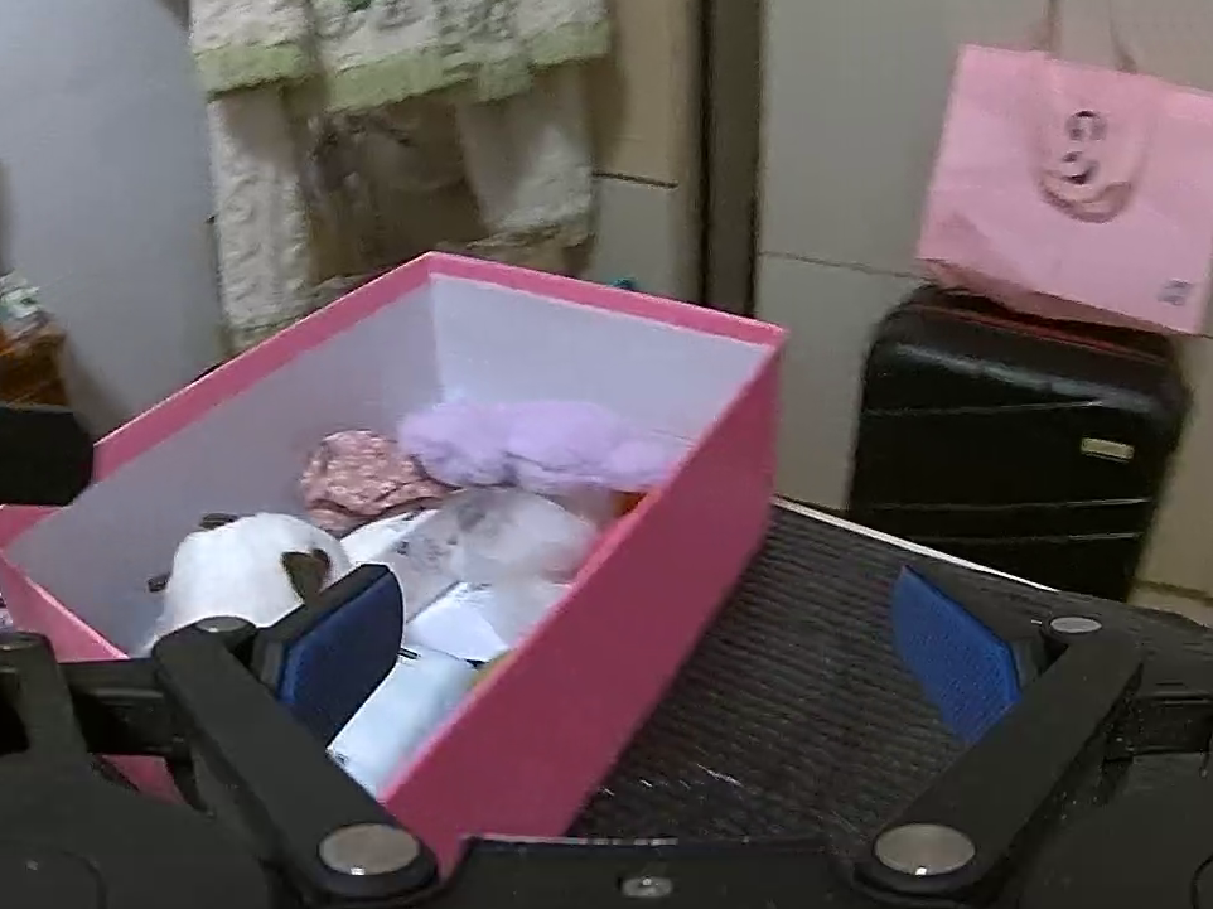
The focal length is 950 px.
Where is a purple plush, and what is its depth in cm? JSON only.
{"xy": [533, 440], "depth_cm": 38.1}
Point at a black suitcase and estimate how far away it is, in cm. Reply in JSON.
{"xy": [1013, 440], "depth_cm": 91.6}
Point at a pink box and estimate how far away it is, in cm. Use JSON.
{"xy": [660, 503], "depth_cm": 31.4}
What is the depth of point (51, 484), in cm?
15.3
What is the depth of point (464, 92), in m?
1.13
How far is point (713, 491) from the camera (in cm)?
36.5
